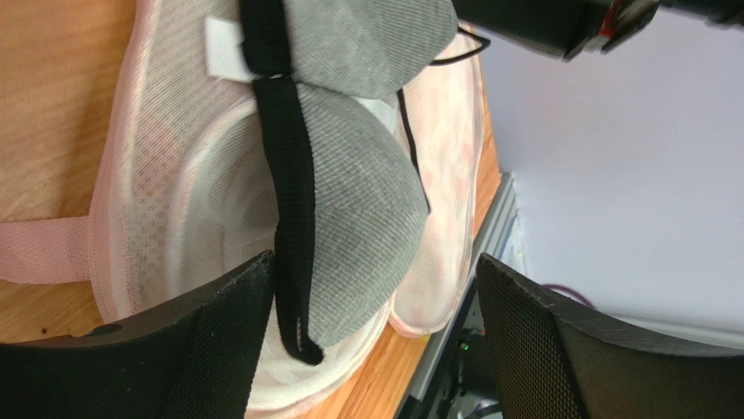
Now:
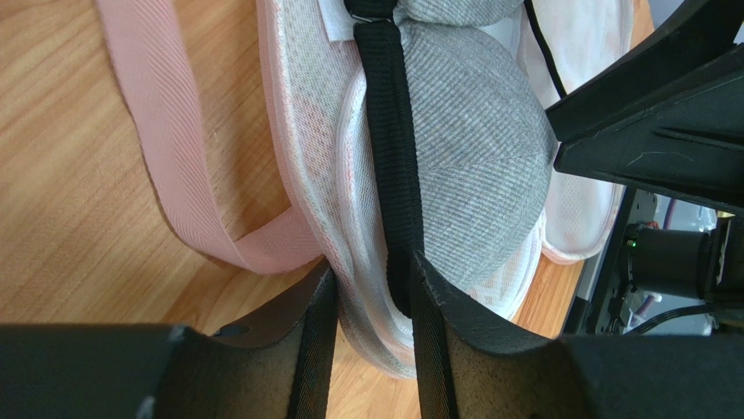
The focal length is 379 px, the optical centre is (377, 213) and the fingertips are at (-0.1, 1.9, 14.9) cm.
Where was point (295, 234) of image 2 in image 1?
[56, 248]
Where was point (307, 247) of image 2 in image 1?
[66, 267]
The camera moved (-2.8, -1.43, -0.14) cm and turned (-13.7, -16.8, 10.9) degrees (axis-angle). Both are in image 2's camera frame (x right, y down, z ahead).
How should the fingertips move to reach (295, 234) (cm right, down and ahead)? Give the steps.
In image 1: (56, 248)
Lens distortion: small
Without the rotation = (56, 248) rotated by (13.7, 16.8, -10.9) degrees = (216, 199)
Shift in x = 216 - 295 = -79 px
Pixels from centre = 216 - 377 = -161 px
Depth = (focal length · move right - pixels from centre · move ahead) / shift = (379 · (-2.8) - (-161) · (-0.14)) / (-79) = (-1061.2 - 22.54) / (-79) = -1083.74 / (-79) = 13.7 cm
Right of the camera = (x - centre x) · depth / focal length = (295 - 377) · 13.7 / 379 = -3.0 cm
Down from the camera = (y - centre y) · depth / focal length = (234 - 213) · 13.7 / 379 = 0.8 cm
From the fingertips = (right, down, depth) - fingertips = (-3.0, 0.8, 13.7) - (-0.1, 1.9, 14.9) = (-2.9, -1.1, -1.2) cm
Between the fingers? maybe
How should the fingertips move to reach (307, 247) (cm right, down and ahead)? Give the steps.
In image 1: (66, 267)
Lens distortion: small
Without the rotation = (66, 267) rotated by (13.7, 16.8, -10.9) degrees = (227, 213)
Shift in x = 227 - 307 = -80 px
Pixels from centre = 227 - 377 = -150 px
Depth = (focal length · move right - pixels from centre · move ahead) / shift = (379 · (-2.8) - (-150) · (-0.14)) / (-80) = (-1061.2 - 21) / (-80) = -1082.2 / (-80) = 13.5 cm
Right of the camera = (x - centre x) · depth / focal length = (307 - 377) · 13.5 / 379 = -2.5 cm
Down from the camera = (y - centre y) · depth / focal length = (247 - 213) · 13.5 / 379 = 1.2 cm
From the fingertips = (right, down, depth) - fingertips = (-2.5, 1.2, 13.5) - (-0.1, 1.9, 14.9) = (-2.4, -0.7, -1.4) cm
Between the fingers? maybe
